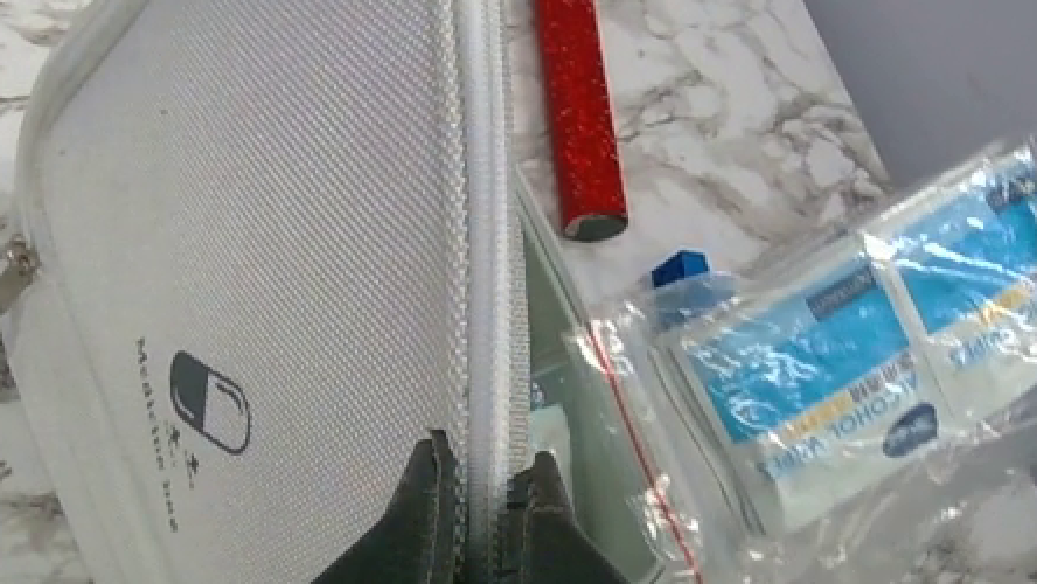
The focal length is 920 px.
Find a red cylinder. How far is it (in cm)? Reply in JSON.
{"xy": [585, 141], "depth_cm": 55.0}
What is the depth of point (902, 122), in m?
0.79
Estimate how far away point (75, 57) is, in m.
0.25
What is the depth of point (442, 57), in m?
0.15
